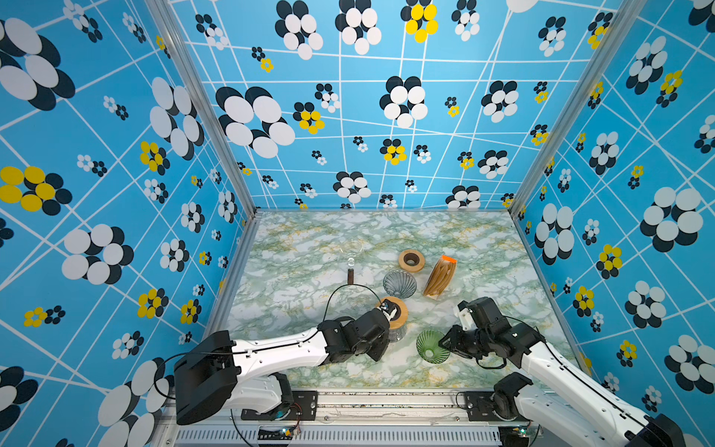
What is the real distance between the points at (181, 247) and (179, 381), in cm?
48.3
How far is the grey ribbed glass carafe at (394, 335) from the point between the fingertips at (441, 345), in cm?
14.1
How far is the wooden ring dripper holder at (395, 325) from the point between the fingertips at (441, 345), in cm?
15.2
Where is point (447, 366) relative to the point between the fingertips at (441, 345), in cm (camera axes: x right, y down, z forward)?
2.1, 7.0, 1.6
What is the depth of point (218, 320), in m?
0.94
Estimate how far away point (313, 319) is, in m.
0.92
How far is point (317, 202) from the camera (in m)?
1.24
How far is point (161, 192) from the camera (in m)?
0.73
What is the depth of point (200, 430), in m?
0.72
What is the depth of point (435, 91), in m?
0.88
